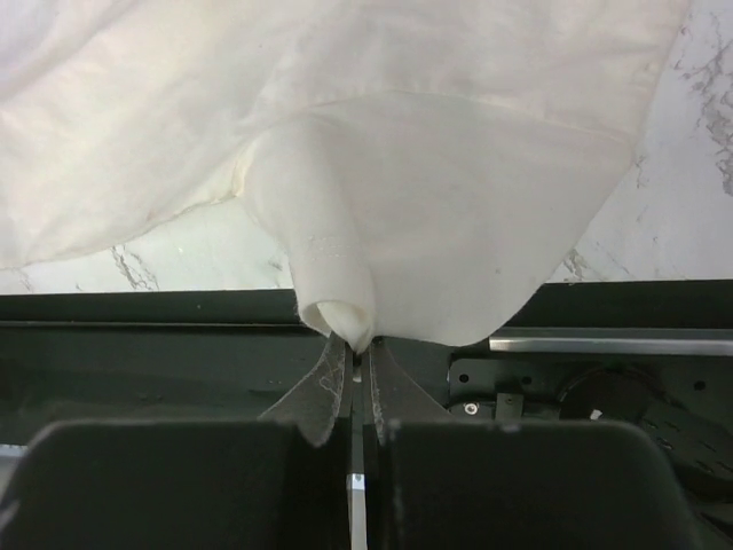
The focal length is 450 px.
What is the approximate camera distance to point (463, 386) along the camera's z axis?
0.999ft

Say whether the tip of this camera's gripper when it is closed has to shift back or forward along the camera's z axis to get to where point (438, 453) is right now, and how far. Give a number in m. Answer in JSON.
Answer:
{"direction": "back", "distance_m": 0.117}

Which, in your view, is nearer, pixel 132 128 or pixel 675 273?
pixel 675 273

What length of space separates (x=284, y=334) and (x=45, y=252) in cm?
20.2

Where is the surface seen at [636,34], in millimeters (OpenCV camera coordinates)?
(146, -130, 238)

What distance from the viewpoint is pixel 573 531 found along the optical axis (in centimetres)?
2.9

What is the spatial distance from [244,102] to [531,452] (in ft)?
0.965

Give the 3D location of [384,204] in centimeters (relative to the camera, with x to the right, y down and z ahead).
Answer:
(1.1, -4.0, 24.8)

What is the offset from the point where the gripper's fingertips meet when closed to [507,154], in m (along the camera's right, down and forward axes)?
(0.085, -0.091, 0.108)

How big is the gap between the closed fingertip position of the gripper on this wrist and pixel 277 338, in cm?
19.5

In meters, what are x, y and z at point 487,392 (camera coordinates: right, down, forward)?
(0.083, 0.079, 0.302)

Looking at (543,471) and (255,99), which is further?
(255,99)

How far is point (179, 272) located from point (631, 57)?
0.323 m

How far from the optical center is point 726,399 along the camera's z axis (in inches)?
10.62

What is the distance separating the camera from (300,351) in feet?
1.083

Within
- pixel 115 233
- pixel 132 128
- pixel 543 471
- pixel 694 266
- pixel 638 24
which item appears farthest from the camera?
pixel 115 233

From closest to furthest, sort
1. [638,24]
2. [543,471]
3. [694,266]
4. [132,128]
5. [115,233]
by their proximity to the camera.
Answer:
1. [543,471]
2. [638,24]
3. [694,266]
4. [132,128]
5. [115,233]

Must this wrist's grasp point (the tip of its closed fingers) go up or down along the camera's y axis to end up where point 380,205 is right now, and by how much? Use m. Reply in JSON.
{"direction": "up", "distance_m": 0.060}

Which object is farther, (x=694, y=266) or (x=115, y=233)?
(x=115, y=233)

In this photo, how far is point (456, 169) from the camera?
0.844 ft

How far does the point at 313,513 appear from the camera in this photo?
0.053m

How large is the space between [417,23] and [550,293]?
0.594 ft

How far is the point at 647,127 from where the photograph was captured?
250 mm

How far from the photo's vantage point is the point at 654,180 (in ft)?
0.837

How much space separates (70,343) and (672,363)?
1.479 feet

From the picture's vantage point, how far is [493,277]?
25.8 centimetres

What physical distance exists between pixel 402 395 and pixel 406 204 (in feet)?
0.575
